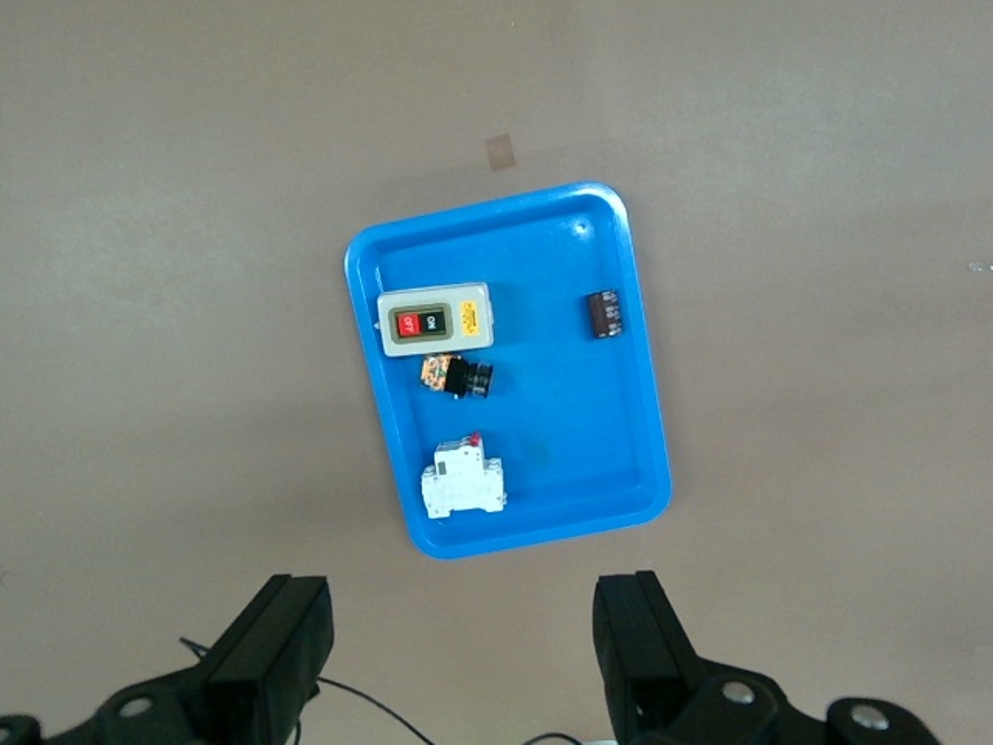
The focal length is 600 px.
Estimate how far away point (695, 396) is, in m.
0.603
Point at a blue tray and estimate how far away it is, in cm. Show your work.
Location: (570, 418)
Opposite edges: (478, 205), (543, 540)
Apparent span = sqrt((543 - 478)^2 + (540 - 205)^2) = 341 px
Actual span ≈ 33.0 cm
Depth = focal length * actual span / apparent span = 600 * 33.0 / 341 = 58.1 cm
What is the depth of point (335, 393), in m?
0.607
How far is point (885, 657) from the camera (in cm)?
65.1
